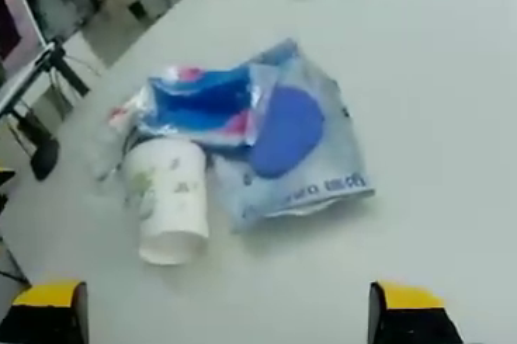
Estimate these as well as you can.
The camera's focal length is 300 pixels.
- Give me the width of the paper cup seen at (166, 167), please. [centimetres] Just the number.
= 5.4
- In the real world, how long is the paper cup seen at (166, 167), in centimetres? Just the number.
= 10.0
